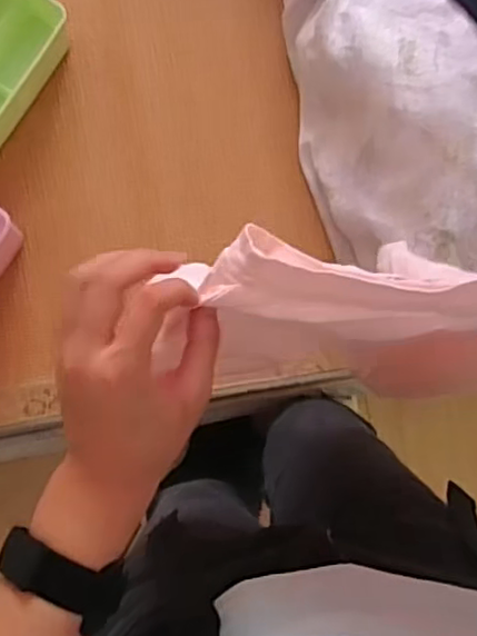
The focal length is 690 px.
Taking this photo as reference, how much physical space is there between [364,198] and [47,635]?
0.61m

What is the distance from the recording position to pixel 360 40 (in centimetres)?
76.7

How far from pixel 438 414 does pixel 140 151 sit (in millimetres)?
884

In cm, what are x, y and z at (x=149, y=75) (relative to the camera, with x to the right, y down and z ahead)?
(-11.5, -31.4, 87.0)

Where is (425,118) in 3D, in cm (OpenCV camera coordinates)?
(20.3, -21.9, 75.3)

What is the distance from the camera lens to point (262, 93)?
869mm

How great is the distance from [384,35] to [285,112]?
0.16 meters

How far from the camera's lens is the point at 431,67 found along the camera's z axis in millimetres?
752

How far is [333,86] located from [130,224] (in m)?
0.30

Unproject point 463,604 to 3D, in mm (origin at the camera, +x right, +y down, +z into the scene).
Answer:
(128, 162, 415)

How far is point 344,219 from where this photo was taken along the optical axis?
84.3 centimetres

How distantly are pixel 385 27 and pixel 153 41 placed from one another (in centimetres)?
29.3

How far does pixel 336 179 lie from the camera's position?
2.737ft

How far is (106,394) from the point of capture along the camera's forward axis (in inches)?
12.82

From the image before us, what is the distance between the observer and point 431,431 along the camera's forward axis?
1447mm

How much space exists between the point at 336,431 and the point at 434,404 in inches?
30.56

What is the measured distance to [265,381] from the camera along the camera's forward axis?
0.86 meters

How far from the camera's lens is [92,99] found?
0.86 meters
